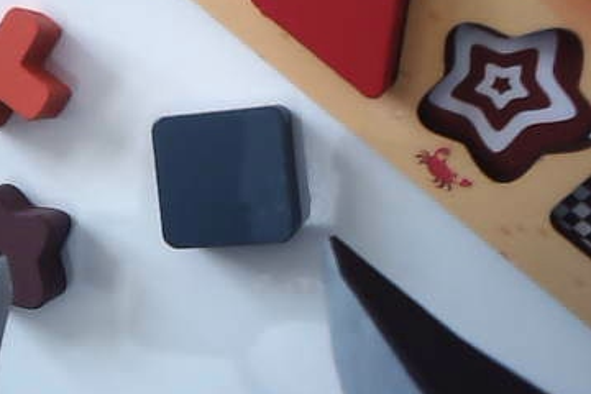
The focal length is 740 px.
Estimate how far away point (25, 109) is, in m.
0.19
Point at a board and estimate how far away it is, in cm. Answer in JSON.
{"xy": [463, 217], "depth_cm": 17.0}
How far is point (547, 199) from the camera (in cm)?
16.1
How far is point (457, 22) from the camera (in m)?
0.16
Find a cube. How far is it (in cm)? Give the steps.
Pixel: (230, 176)
Opposite edges: (158, 187), (303, 171)
Apparent size = √((303 - 158)² + (187 - 171)²) = 146 px
Real size ≈ 3.5 cm
Depth = focal length × real size / apparent size = 740 × 3.5 / 146 = 17.7 cm
